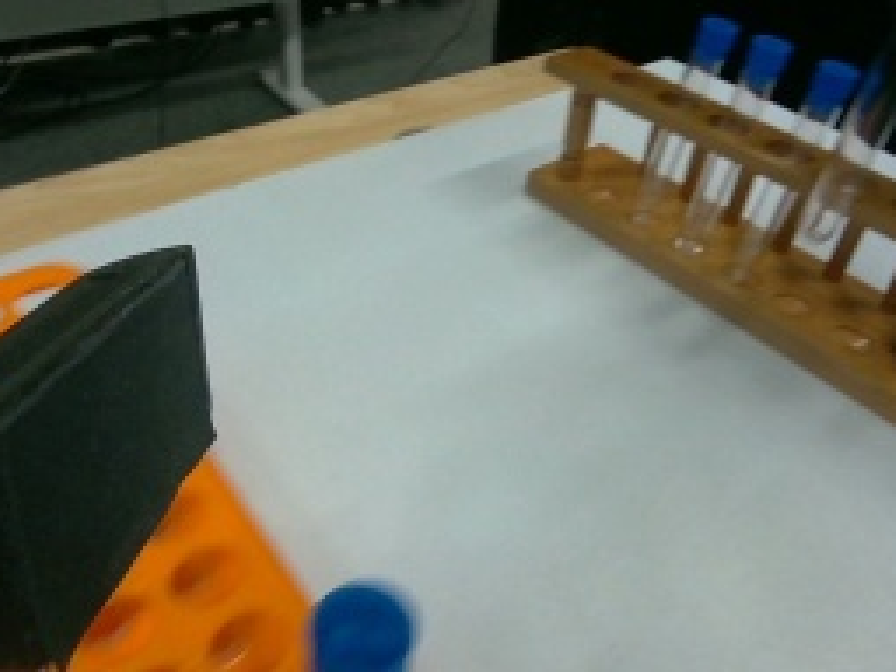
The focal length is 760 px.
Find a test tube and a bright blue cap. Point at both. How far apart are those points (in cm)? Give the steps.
Test tube: at (715, 40), depth ≈ 34.8 cm
Bright blue cap: at (358, 617), depth ≈ 11.5 cm
Difference across the image ≈ 19.7 cm
Depth difference = 34.8 − 11.5 = 23.3 cm
Distance = √(difference across the image² + depth difference²) = √(19.7² + 23.3²) = 30.5 cm
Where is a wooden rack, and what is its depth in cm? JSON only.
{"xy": [838, 323], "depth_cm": 35.5}
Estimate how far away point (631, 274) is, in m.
0.40
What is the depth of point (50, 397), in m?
0.06
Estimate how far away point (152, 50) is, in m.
2.09
